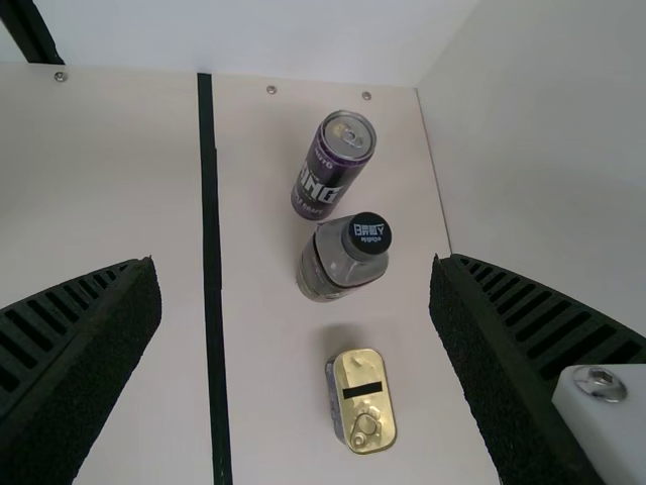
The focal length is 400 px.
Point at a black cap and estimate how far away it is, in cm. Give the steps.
Position in the image: (370, 236)
Edge pixels: (349, 233), (391, 233)
Apparent size = 391 - 349 = 42 px
Actual size ~ 3.6 cm
Depth = focal length * actual size / apparent size = 400 * 3.6 / 42 = 34.3 cm
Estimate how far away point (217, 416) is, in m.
0.404
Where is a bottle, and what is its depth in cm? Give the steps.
Position in the image: (344, 257)
Edge pixels: (327, 223), (359, 286)
Apparent size = sqrt((359 - 327)**2 + (286 - 223)**2) = 71 px
Actual size ~ 6.4 cm
Depth = focal length * actual size / apparent size = 400 * 6.4 / 71 = 36.1 cm
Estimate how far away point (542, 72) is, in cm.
38.8
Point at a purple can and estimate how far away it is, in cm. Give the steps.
Position in the image: (344, 141)
Edge pixels: (309, 150), (353, 181)
Apparent size = sqrt((353 - 309)**2 + (181 - 150)**2) = 54 px
Actual size ~ 5.3 cm
Depth = focal length * actual size / apparent size = 400 * 5.3 / 54 = 39.3 cm
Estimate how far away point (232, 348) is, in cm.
42.9
